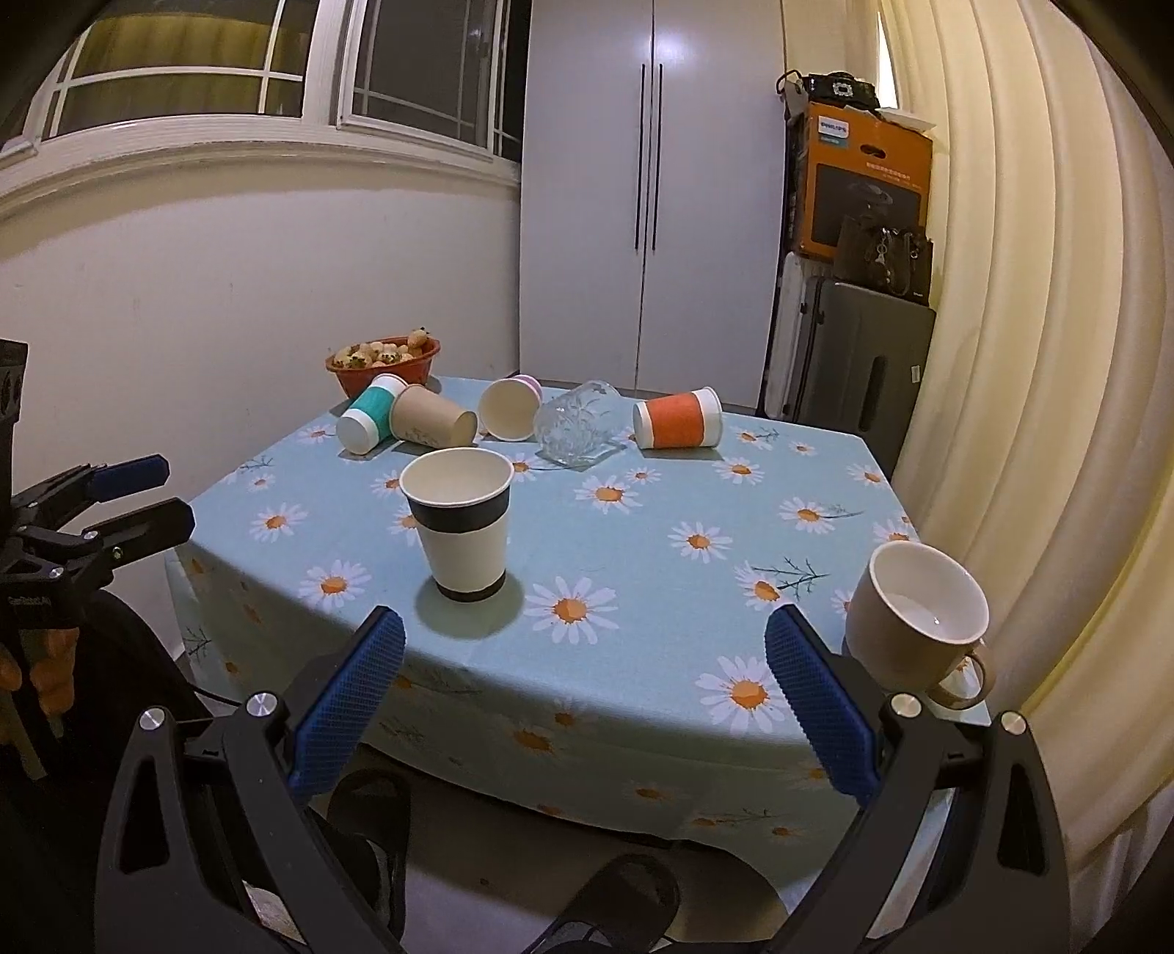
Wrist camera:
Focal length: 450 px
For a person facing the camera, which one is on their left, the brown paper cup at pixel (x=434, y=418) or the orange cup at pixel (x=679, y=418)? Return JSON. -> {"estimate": "the orange cup"}
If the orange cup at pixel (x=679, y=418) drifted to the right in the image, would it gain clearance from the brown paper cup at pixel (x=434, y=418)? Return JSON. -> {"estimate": "yes"}
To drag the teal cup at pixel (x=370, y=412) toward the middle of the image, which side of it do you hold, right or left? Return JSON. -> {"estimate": "right"}
